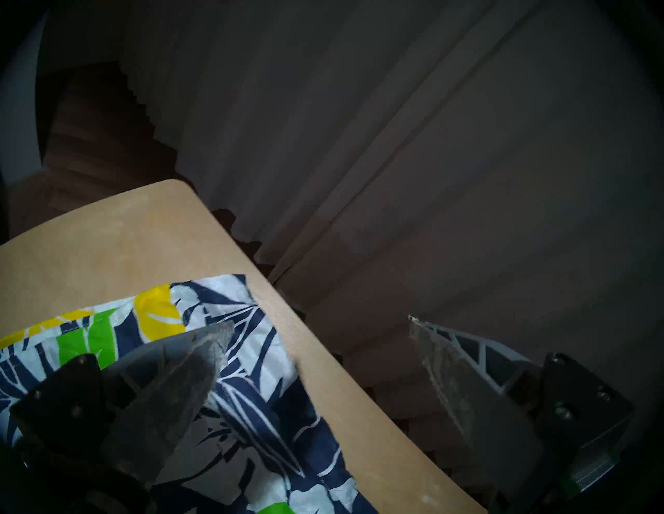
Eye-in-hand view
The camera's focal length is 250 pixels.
When the point at column 374, row 161 and the point at column 554, row 148 are compared by distance to the camera, the closer is the point at column 554, row 148.
The point at column 98, row 266 and the point at column 449, row 163 sit about 0.687 m from each other.
The Euclidean distance from the point at column 374, row 161 to the point at column 554, row 148 measures 0.432 m.
